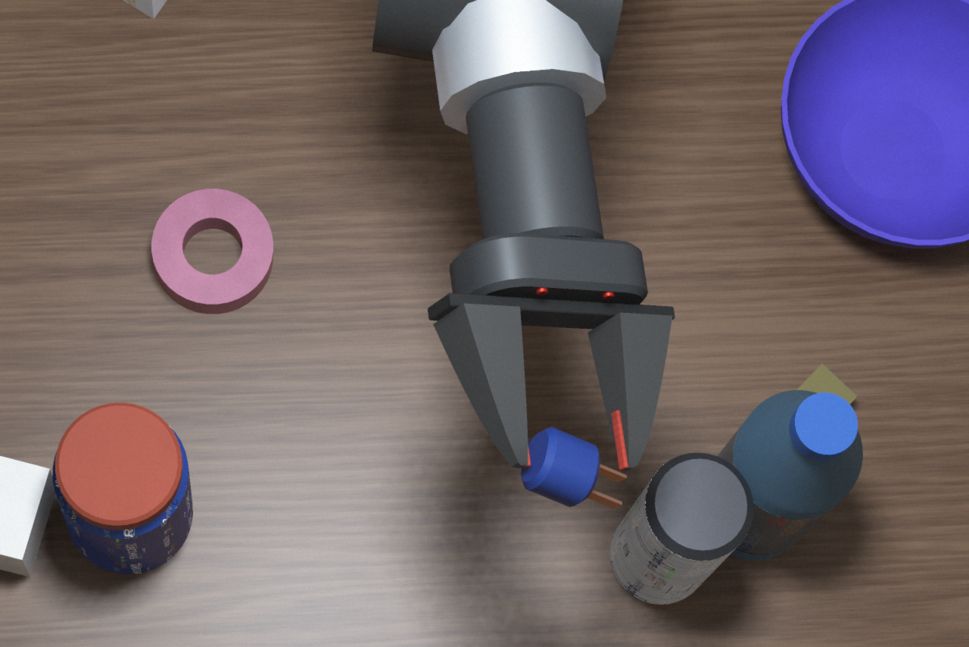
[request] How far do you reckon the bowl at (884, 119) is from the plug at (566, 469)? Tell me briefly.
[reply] The Euclidean distance from the bowl at (884, 119) to the plug at (566, 469) measures 0.44 m.
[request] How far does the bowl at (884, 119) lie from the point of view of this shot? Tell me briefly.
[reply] From where the picture was taken, the bowl at (884, 119) is about 1.41 m away.
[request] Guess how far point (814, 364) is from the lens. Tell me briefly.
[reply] In this image, the depth of point (814, 364) is roughly 1.37 m.
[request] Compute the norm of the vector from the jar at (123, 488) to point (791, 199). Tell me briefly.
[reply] The segment joining the jar at (123, 488) and point (791, 199) has a length of 0.43 m.
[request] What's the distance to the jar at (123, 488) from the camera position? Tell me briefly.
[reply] The jar at (123, 488) sits 1.19 m from the camera.
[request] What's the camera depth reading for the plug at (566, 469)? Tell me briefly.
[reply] The plug at (566, 469) appears at a camera distance of 1.05 m.
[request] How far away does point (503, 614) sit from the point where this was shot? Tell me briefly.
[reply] Point (503, 614) has a depth from the camera of 1.32 m.
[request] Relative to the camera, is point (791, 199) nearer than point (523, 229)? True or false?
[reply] false
